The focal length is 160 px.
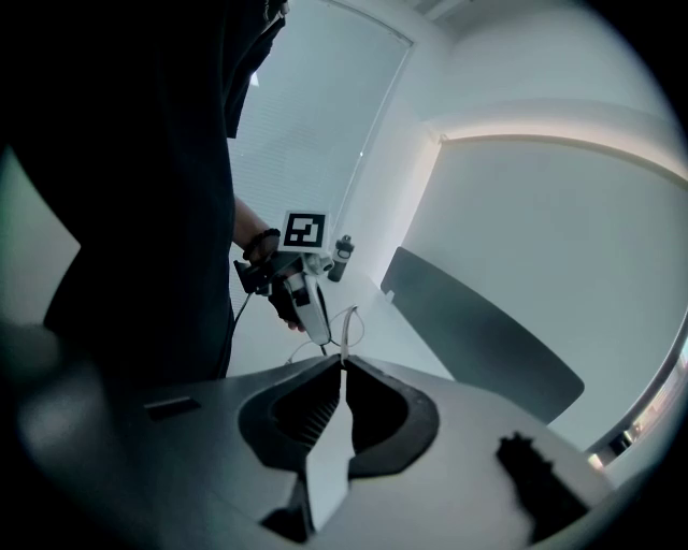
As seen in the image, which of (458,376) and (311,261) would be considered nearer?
(311,261)

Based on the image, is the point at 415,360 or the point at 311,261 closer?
the point at 311,261

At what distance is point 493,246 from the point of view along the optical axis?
1.643 ft

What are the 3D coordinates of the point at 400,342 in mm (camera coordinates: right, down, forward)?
(190, 238, 512)

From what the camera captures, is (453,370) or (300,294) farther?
(453,370)

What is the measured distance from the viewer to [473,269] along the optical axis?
1.876ft

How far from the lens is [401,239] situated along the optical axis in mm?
1019

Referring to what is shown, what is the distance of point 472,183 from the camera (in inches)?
23.63

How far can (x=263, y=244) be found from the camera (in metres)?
0.23

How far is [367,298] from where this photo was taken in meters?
0.72

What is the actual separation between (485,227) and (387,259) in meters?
0.61

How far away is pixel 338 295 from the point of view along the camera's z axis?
658 mm

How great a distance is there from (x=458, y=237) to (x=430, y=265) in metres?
0.27

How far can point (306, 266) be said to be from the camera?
0.22m

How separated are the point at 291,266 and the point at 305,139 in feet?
2.85

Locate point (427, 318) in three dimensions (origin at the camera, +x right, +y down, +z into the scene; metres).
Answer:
(0.300, 0.168, 0.541)

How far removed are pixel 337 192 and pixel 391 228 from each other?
0.40 metres
